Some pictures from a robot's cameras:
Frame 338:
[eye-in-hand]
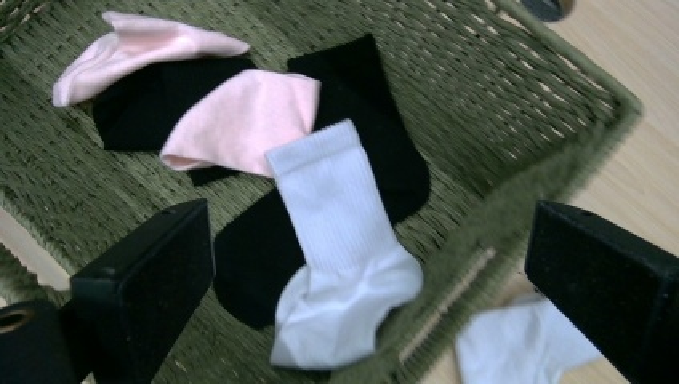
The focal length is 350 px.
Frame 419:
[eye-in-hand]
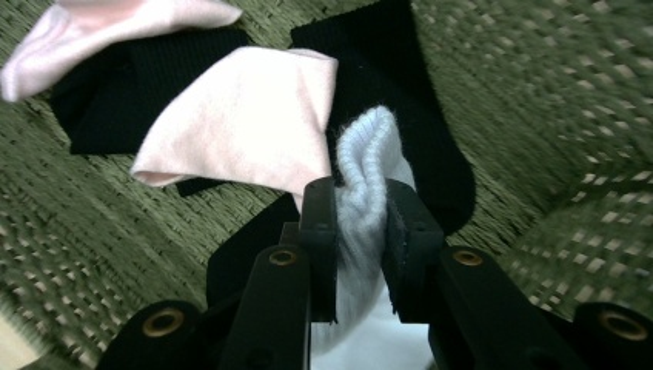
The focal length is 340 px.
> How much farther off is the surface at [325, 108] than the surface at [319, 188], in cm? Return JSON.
{"answer_cm": 9.8}
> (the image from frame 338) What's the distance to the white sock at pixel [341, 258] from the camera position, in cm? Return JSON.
{"answer_cm": 24.9}
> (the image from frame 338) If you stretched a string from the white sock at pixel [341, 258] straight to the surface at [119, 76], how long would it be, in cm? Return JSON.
{"answer_cm": 20.8}
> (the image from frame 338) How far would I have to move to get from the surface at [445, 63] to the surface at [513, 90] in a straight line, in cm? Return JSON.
{"answer_cm": 5.0}
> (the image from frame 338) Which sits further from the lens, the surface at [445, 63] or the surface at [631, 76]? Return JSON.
{"answer": "surface at [631, 76]"}
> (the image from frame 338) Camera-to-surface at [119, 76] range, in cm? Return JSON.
{"answer_cm": 25.1}
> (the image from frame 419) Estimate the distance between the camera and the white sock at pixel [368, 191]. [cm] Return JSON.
{"answer_cm": 9.4}
